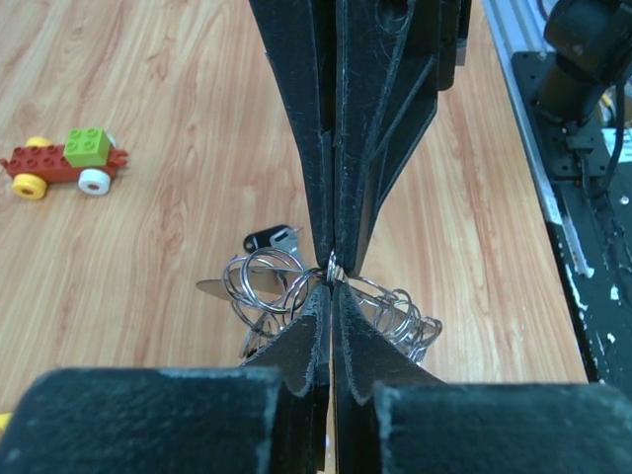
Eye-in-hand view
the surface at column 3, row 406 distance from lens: 34.3 cm
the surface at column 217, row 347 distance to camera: 36.0 cm
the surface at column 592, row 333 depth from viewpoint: 35.3 cm
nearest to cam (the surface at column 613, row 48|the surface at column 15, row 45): the surface at column 613, row 48
